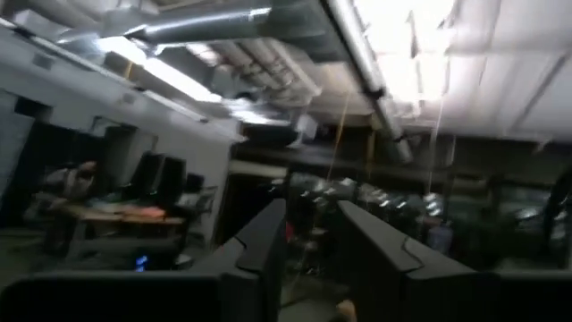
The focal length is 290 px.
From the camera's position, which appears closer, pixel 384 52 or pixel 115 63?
pixel 384 52

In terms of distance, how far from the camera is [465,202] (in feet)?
14.283

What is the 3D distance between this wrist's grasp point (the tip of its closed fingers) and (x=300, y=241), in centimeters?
520.9

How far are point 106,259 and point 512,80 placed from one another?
5022 mm

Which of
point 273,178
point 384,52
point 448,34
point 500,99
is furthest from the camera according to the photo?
point 273,178

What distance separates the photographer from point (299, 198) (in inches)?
211.76

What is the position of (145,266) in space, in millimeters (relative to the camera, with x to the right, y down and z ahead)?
(-1686, 1219, 3400)

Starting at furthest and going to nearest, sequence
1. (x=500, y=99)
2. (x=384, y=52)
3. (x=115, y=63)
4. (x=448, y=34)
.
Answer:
(x=115, y=63)
(x=500, y=99)
(x=384, y=52)
(x=448, y=34)

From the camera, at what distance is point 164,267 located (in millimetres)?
3589

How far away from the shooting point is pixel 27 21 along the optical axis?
3.379m

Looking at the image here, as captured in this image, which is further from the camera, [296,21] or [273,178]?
[273,178]

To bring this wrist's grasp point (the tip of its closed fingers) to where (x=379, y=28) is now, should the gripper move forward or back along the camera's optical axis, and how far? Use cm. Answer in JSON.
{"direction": "forward", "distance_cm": 254.8}

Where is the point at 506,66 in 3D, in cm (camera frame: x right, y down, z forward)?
(222.0, -98.7, 290.7)

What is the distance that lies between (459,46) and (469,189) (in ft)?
8.257

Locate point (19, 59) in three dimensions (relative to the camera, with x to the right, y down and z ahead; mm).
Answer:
(-3404, -1322, 3636)

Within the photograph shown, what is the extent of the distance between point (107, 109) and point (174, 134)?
1.110m

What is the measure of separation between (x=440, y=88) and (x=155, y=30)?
129.14 inches

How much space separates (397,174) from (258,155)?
2.699m

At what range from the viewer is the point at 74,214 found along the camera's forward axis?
2748 millimetres

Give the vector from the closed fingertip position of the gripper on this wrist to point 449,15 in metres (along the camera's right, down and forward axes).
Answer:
(1.344, -1.262, 2.294)

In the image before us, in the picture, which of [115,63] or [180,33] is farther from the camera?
[115,63]

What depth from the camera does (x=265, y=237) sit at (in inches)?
2.90

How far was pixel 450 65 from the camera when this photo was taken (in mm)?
3058

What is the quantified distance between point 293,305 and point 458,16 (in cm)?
382.4

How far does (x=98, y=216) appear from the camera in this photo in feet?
9.312

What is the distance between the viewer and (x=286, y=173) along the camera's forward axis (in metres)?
5.654

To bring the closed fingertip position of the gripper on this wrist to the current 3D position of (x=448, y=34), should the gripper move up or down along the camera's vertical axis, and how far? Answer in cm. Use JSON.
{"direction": "up", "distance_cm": 120.8}
